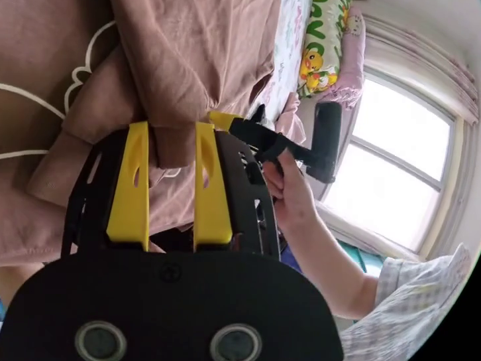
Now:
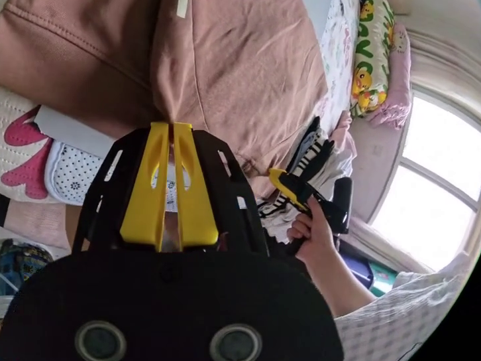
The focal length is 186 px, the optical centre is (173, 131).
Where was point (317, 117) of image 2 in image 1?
[262, 105]
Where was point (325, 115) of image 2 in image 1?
[271, 100]
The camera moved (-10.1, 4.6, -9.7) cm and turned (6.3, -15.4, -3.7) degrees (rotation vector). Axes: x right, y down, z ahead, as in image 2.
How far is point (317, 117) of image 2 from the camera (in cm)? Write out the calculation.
Same point in image 1: (262, 105)
Lens distortion: too large to triangulate
Estimated depth ≈ 53.9 cm
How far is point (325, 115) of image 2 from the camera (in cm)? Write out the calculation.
Same point in image 1: (271, 100)
Lens distortion: too large to triangulate
Estimated depth ≈ 62.5 cm
